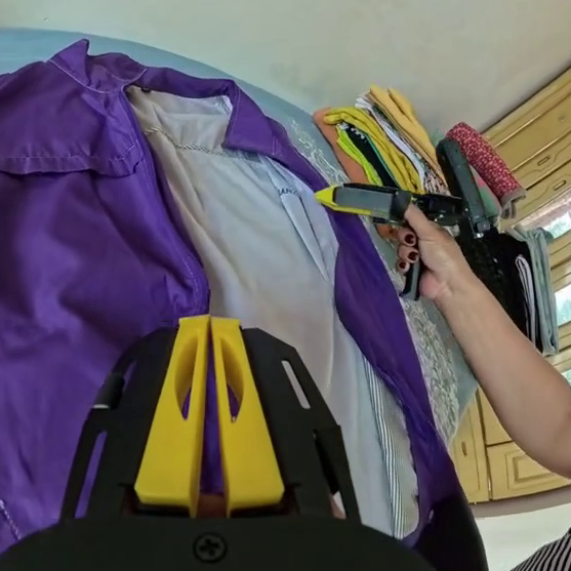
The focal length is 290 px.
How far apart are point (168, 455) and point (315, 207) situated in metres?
0.52

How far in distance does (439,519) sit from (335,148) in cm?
99.8

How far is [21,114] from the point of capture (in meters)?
0.23

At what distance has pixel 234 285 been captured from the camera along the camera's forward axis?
322 millimetres

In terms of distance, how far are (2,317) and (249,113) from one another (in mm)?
535

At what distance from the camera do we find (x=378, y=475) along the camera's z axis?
356 millimetres

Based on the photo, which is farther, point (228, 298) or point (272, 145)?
point (272, 145)

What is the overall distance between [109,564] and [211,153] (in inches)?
19.62

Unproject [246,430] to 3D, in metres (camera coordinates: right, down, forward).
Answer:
(-0.009, 0.039, 0.072)

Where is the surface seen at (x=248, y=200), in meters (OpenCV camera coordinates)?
(-0.052, -0.131, 0.435)

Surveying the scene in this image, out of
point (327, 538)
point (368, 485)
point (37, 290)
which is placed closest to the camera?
point (327, 538)

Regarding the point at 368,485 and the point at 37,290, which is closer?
the point at 37,290

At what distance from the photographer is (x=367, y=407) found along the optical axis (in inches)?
15.93

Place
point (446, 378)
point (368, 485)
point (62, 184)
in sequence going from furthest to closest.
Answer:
point (446, 378)
point (368, 485)
point (62, 184)

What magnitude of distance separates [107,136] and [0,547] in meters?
0.44

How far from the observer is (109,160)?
0.937ft

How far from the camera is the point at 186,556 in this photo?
3.5 centimetres

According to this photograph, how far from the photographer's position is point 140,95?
1.266ft

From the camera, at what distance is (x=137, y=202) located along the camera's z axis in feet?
0.93

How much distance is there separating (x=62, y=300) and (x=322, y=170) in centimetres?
70.9

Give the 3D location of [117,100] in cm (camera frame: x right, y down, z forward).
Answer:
(-21.1, -27.0, 31.4)

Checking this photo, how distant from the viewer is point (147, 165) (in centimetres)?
30.5
